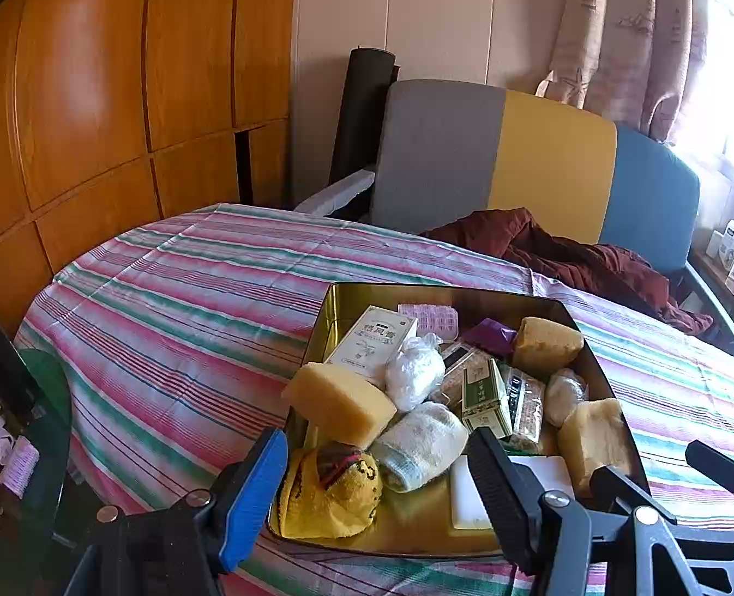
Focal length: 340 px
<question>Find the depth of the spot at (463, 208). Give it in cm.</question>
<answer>Approximately 101.4 centimetres.</answer>
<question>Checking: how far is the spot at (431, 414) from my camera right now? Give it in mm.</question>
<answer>Roughly 229 millimetres.</answer>
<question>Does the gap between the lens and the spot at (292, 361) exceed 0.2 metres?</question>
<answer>Yes.</answer>
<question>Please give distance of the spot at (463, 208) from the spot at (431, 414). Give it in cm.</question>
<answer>About 90.6 centimetres, straight-line.</answer>
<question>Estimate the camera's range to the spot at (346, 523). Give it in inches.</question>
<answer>Roughly 7.0 inches.</answer>
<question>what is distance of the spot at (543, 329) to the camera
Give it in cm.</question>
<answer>Looks like 29.9 centimetres.</answer>
